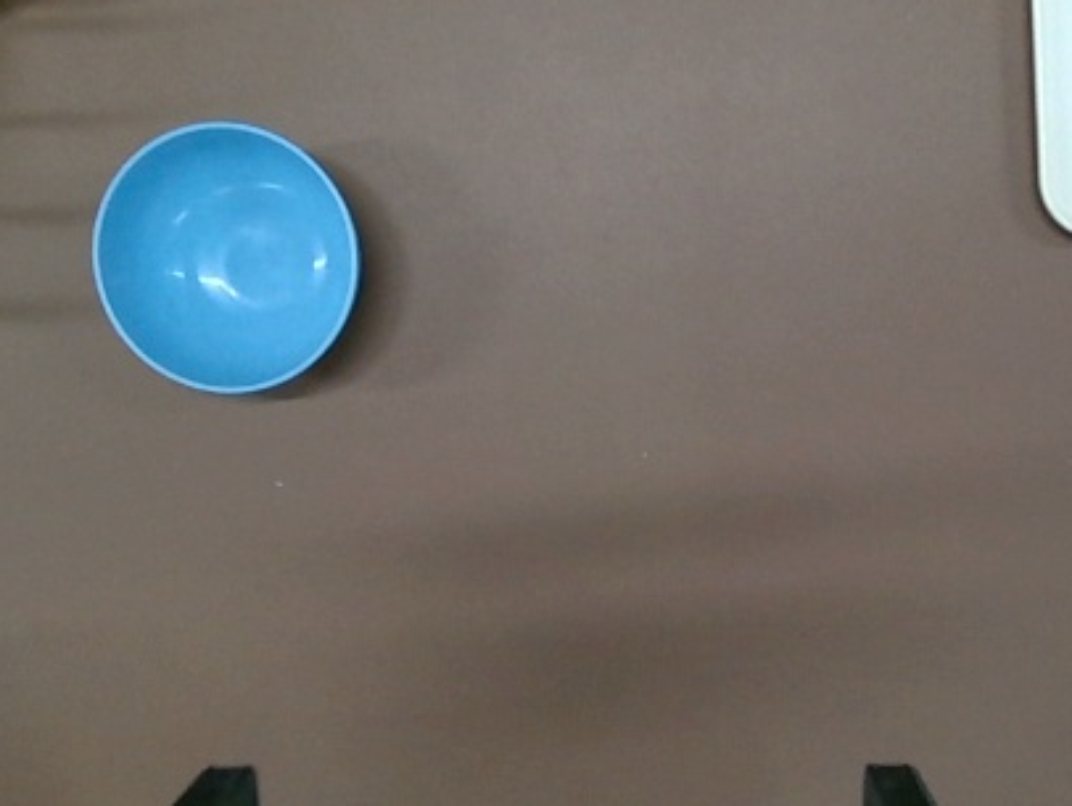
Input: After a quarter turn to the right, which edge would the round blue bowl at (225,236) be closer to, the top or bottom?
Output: top
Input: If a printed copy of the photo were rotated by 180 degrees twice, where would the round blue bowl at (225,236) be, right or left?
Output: left
